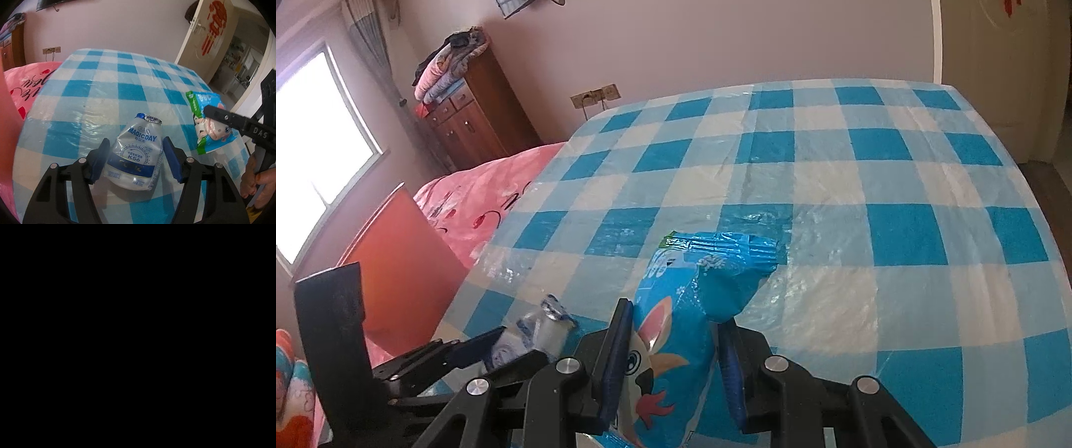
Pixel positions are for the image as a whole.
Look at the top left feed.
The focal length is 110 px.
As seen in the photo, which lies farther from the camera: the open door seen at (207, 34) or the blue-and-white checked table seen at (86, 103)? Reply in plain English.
The open door is the farther one.
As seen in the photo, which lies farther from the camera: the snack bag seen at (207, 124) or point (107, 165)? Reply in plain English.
The snack bag seen at (207, 124) is the farther one.
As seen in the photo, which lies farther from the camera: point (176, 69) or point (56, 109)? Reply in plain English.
Point (176, 69) is the farther one.
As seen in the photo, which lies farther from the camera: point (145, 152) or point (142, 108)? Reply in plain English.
Point (142, 108) is the farther one.
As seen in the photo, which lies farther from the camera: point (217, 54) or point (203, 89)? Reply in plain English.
Point (217, 54) is the farther one.
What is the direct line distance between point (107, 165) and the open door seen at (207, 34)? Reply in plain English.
Somewhere around 147.9 centimetres.
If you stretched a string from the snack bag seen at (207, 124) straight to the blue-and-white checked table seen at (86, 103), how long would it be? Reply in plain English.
About 19.6 centimetres, straight-line.
